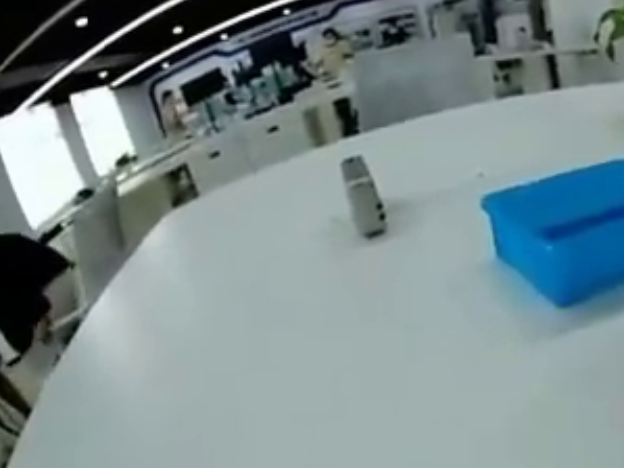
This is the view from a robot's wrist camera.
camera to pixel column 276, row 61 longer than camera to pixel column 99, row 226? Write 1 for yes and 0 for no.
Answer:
1
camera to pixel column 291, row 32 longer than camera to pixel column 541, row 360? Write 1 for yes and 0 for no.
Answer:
1
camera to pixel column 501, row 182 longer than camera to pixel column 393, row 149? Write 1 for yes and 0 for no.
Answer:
0
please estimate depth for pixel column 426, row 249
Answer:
42.6 cm.
